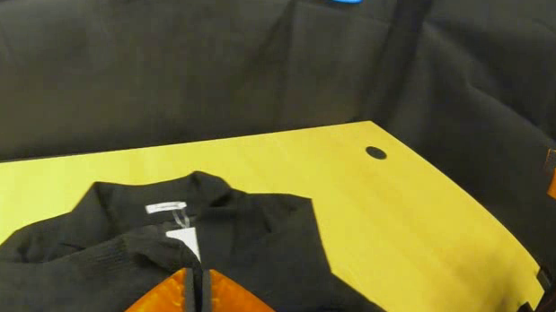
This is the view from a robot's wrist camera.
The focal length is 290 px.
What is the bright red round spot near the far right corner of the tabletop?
The round spot near that corner is dark, not bright red, and it looks like a hole or a cap.
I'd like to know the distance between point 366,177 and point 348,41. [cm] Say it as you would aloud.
thirty-five centimetres
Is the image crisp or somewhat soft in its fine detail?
It is somewhat soft, with little fine detail visible.
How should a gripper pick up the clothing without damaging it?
It should pinch a fold of the fabric gently and lift slowly so that nothing snags or tears.
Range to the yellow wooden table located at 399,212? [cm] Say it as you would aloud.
forty-six centimetres
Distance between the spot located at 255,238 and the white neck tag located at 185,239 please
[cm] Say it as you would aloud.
eight centimetres
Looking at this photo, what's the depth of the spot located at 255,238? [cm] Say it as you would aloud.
thirty-three centimetres
